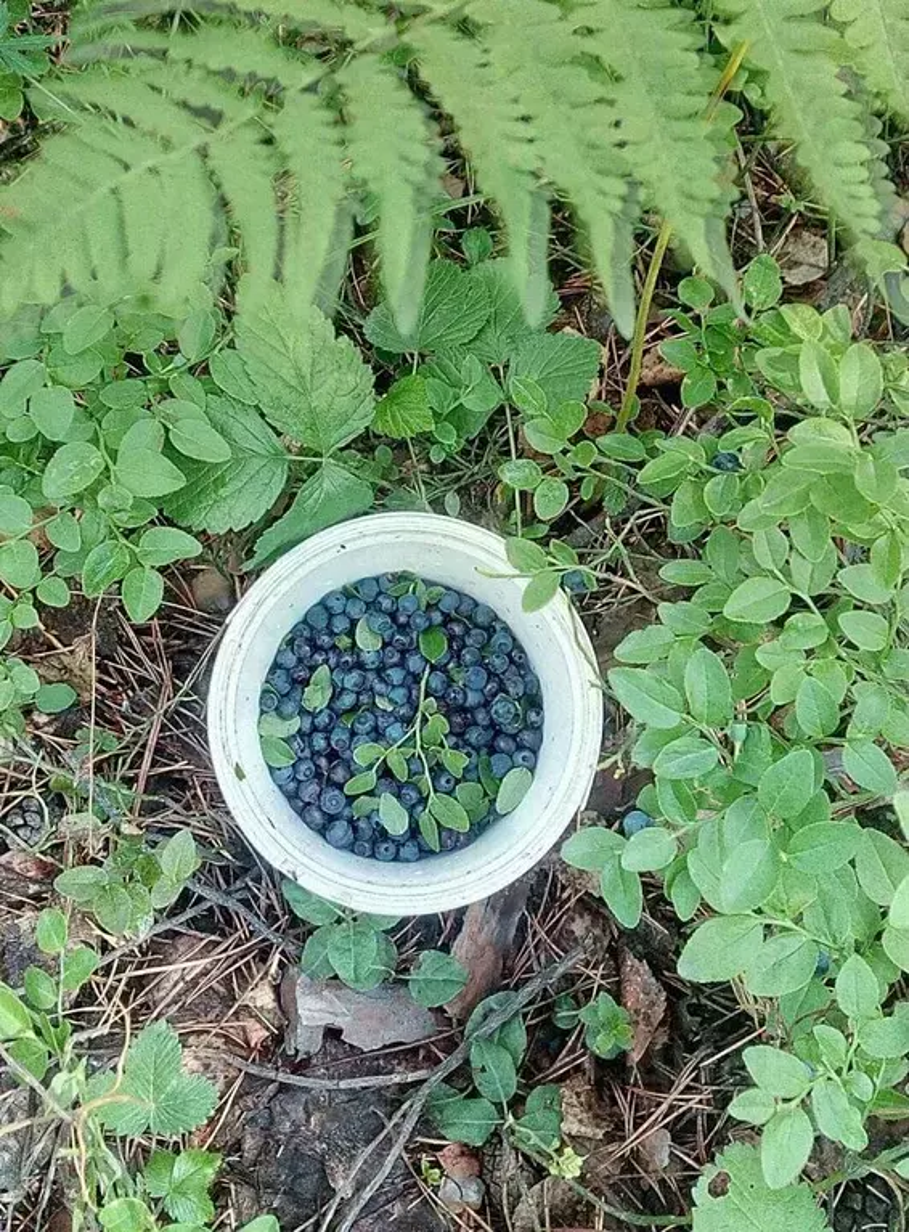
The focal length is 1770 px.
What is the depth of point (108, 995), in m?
0.644
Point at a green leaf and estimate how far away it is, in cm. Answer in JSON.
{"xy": [302, 371], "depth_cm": 61.5}
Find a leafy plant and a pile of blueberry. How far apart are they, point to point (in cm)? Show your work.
Leafy plant: at (366, 951), depth ≈ 62.0 cm
Pile of blueberry: at (399, 715), depth ≈ 64.8 cm
Offset across the image ≈ 8.2 cm
Depth offset = 64.8 - 62.0 = 2.8 cm
Total distance = sqrt(offset across the image^2 + depth offset^2) = sqrt(8.2^2 + 2.8^2) = 8.7 cm
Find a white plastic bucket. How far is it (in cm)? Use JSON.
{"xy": [472, 579], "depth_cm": 65.2}
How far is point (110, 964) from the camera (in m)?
0.647
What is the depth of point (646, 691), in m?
0.532
